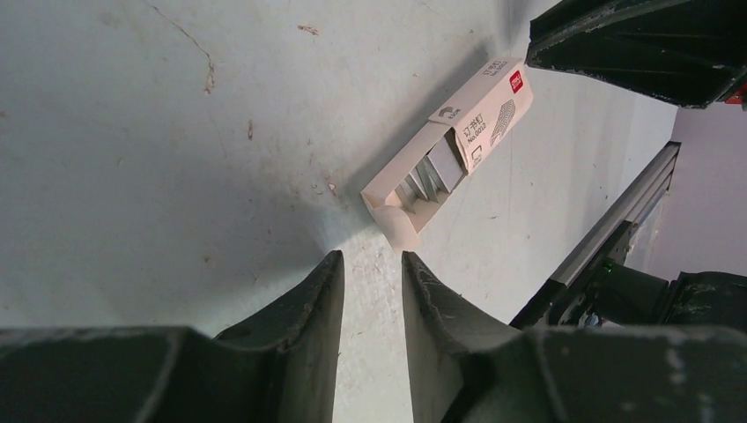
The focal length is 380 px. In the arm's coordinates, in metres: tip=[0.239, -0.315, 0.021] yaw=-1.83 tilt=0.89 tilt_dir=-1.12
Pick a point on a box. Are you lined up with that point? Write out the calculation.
Box: pixel (476, 118)
Spot straight below the gripper: (348, 246)
Offset right in the image ≈ 0.057 m
Offset up in the image ≈ 0.049 m
Image right, in the arm's axes = (cos(yaw), sin(yaw)) = (cos(-1.83), sin(-1.83)) = (-0.256, -0.967)
Image up, in the arm's axes = (-sin(yaw), cos(yaw)) = (0.967, -0.256)
Move = offset right × image right + offset up × image up = 0.057 × (-0.256, -0.967) + 0.049 × (0.967, -0.256) = (0.033, -0.068) m
Target = tip + move = (0.239, -0.315) + (0.033, -0.068) = (0.272, -0.383) m
Distance to move = √(0.033² + (-0.068)²) = 0.076 m
Lined up (within 0.02 m)? 0.076 ≥ 0.02, so no
